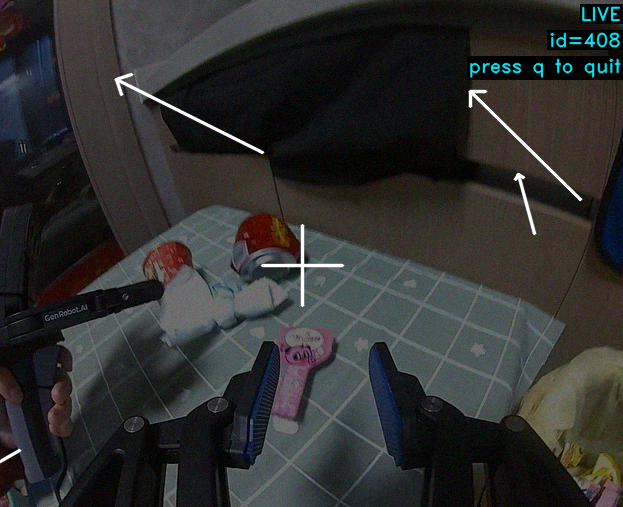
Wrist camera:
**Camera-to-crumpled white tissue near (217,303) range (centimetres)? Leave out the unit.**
28.4

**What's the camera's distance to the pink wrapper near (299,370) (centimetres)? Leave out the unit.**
22.2

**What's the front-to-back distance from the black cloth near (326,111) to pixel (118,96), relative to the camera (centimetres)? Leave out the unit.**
27.0

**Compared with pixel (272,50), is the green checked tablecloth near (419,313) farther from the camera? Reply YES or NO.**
NO

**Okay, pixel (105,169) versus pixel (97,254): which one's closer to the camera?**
pixel (105,169)

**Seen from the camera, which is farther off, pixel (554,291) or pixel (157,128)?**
pixel (157,128)

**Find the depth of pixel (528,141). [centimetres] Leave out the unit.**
18.5

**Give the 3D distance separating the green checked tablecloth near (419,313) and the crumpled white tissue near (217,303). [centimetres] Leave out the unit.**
20.6

